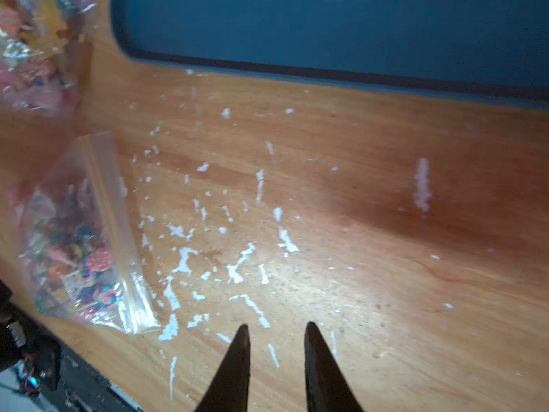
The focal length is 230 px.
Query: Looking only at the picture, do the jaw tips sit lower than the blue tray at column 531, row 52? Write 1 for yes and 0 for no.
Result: 1.
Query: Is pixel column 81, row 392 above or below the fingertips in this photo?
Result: Below.
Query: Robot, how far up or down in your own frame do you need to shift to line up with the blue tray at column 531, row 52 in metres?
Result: Up by 0.098m.
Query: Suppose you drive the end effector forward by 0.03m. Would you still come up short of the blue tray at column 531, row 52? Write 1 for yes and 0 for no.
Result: 1
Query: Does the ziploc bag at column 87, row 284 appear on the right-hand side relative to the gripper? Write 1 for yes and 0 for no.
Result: 0
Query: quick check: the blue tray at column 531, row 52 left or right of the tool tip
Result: Right.
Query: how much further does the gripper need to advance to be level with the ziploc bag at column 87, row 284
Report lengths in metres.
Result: 0.119m.
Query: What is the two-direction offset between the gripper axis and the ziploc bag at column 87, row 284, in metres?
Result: Left by 0.201m, down by 0.092m.
